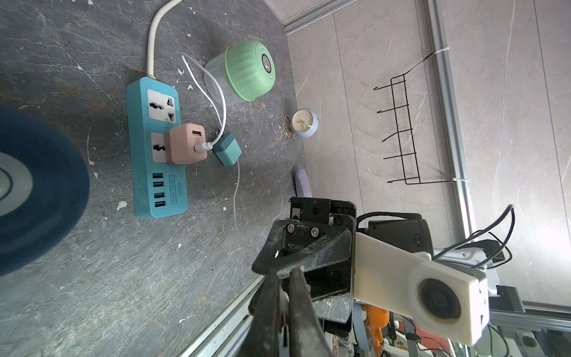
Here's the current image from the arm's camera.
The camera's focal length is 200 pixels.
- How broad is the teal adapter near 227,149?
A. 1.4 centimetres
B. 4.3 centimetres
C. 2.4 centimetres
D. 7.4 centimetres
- B
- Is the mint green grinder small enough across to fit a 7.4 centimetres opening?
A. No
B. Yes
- A
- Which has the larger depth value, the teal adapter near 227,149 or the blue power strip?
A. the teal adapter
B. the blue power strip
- A
